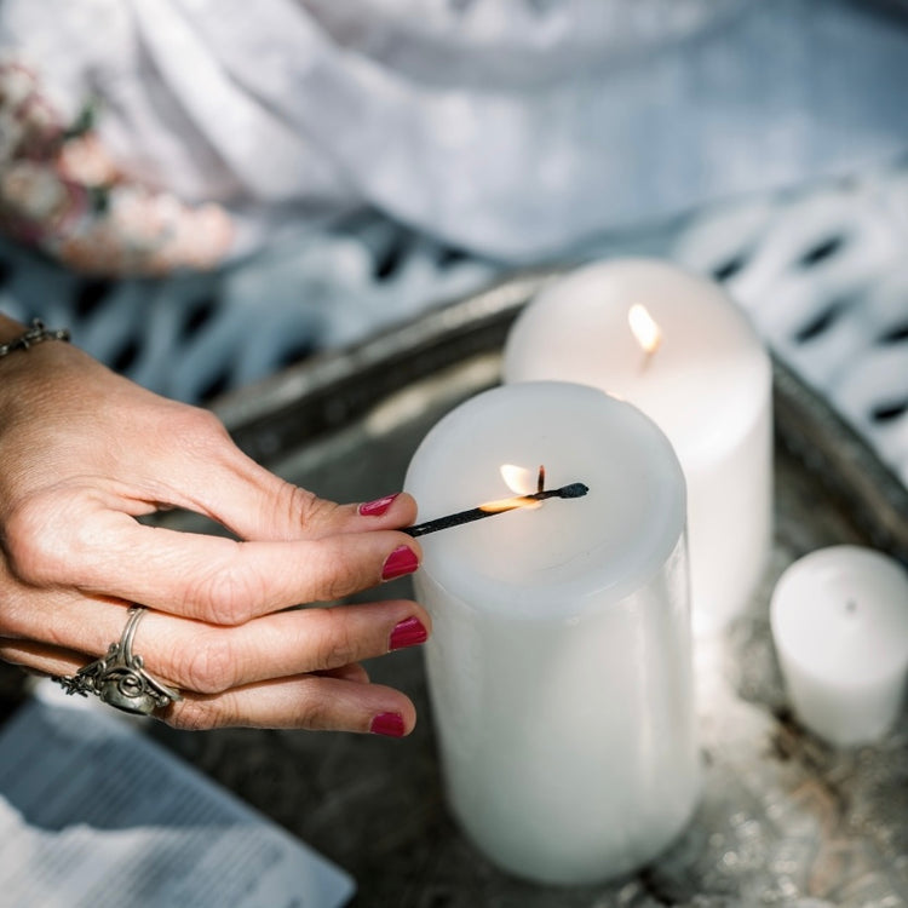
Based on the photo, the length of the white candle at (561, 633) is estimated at 12 cm.
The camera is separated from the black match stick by 45 cm.
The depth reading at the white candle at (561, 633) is 44 cm.
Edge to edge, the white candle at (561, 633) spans 6 cm.
